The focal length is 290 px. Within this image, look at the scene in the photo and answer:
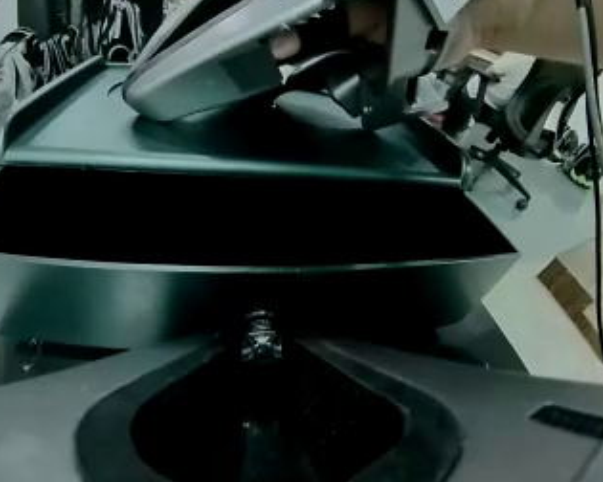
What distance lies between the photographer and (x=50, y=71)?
1249 mm

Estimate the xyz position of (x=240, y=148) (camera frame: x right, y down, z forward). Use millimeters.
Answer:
(-28, -43, 126)

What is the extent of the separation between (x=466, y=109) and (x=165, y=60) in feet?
6.925

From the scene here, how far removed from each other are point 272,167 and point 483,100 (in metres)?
1.824

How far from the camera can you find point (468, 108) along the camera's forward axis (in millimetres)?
1603

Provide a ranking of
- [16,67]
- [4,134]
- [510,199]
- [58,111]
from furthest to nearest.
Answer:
[510,199], [16,67], [58,111], [4,134]

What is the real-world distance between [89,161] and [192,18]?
0.089 meters

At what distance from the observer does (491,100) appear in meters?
1.397

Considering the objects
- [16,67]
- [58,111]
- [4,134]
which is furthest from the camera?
[16,67]

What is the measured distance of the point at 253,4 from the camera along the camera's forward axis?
9.0cm

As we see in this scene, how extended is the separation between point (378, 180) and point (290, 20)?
8.5cm

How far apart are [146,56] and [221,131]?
0.180 feet

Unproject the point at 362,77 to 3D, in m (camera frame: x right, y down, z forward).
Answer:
(0.033, -0.080, 0.130)

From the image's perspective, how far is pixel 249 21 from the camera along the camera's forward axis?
0.293ft

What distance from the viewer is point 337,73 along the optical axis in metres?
0.138

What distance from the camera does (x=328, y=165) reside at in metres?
0.132

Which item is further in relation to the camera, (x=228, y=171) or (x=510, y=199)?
(x=510, y=199)

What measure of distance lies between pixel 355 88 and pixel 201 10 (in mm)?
91

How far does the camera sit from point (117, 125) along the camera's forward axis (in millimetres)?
118

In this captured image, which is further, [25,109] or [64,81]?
[64,81]

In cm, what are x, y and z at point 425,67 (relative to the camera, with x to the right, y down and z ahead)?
(5.7, -7.3, 11.0)

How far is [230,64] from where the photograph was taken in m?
0.100

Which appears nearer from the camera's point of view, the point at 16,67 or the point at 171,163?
the point at 171,163
